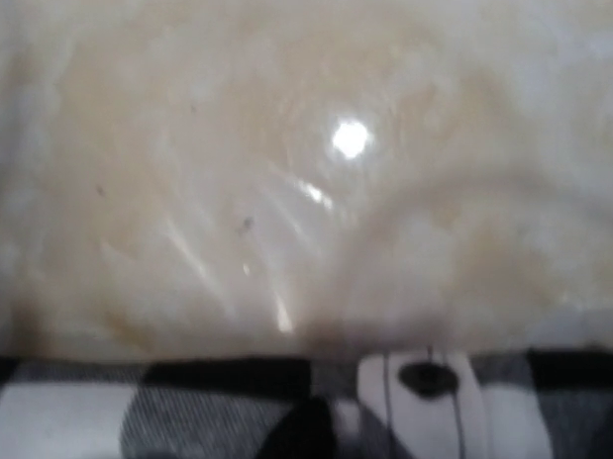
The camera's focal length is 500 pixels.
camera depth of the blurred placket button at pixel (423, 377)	0.103 meters
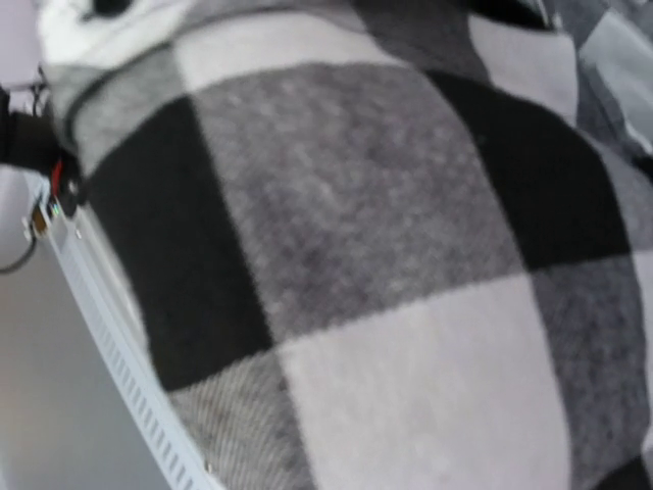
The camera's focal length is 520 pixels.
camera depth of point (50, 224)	0.541 meters
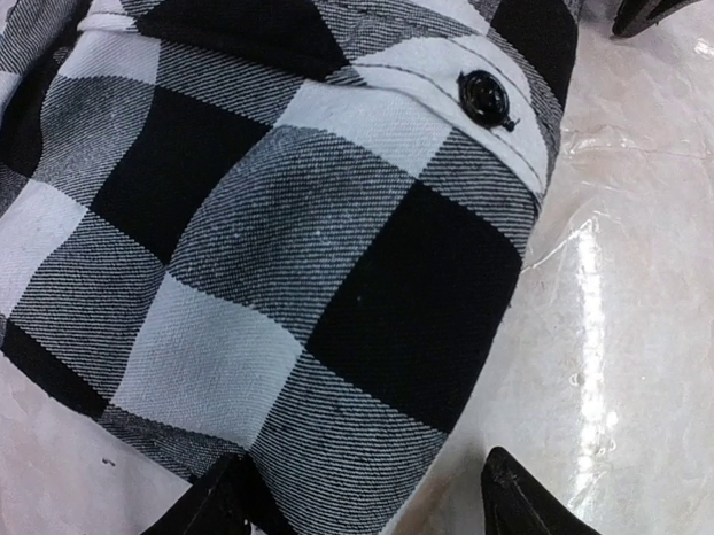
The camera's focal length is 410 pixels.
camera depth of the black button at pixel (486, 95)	0.075 meters
